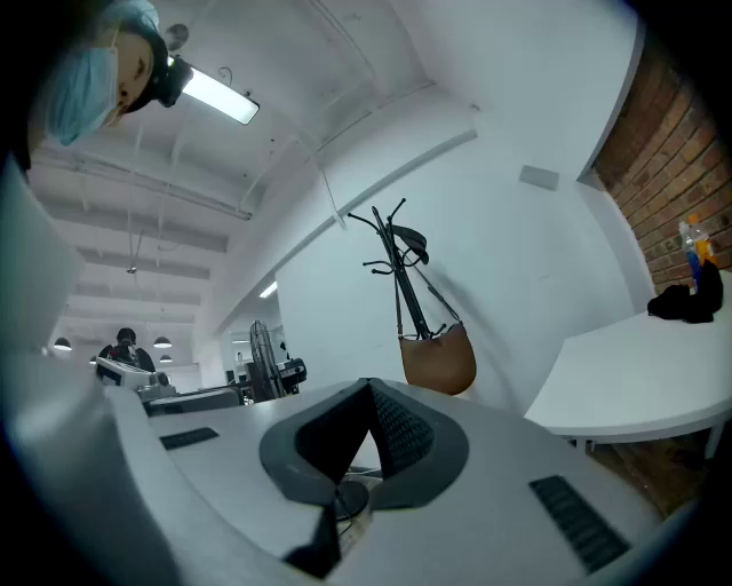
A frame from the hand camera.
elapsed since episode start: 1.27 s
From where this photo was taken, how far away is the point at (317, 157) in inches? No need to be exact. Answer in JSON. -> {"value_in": 57}
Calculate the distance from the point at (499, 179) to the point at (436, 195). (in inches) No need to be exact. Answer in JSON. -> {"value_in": 15}
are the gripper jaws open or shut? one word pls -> Open
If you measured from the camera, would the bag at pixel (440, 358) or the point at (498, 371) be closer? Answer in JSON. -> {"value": "bag at pixel (440, 358)"}
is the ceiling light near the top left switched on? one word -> Yes
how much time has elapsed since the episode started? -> 1.27 s have elapsed since the episode started.
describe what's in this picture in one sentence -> A fisheye view past a dark gripper shows a white room with a coat rack holding a brown bag and a dark cap, a white table by a brick wall, and a person in a face mask leaning in at the top left.
